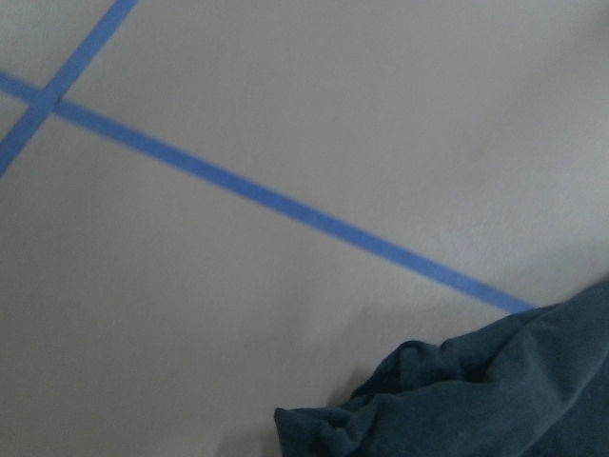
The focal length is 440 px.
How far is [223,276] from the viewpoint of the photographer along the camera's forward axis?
0.699 ft

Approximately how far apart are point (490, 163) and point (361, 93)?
8.9 cm

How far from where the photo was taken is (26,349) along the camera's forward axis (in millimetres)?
189

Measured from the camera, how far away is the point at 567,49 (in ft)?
1.036

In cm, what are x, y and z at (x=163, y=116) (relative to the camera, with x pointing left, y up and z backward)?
(7.4, 6.0, -23.1)

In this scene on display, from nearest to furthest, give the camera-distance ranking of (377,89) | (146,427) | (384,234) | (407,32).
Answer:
(146,427) → (384,234) → (377,89) → (407,32)

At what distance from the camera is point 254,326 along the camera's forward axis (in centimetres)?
20.9

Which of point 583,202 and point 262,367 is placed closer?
point 262,367

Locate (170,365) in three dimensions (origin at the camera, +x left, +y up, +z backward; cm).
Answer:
(6.0, -6.0, -19.7)

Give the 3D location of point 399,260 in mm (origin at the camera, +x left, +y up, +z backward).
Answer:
(-50, -16, -235)

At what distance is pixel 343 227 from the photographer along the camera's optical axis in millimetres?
234

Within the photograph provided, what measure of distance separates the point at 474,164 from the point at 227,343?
0.574 ft

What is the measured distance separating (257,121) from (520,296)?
0.172m

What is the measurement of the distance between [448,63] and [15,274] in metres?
0.269

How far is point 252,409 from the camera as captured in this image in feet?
0.645

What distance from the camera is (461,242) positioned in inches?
9.67

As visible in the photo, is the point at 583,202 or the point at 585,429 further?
the point at 583,202

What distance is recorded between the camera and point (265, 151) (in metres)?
0.234

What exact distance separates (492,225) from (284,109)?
5.30 inches

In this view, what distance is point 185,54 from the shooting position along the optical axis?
24.4 centimetres

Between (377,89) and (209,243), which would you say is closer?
(209,243)

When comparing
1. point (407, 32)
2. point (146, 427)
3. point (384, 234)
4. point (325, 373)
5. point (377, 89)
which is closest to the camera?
point (146, 427)

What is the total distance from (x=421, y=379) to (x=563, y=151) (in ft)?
0.587
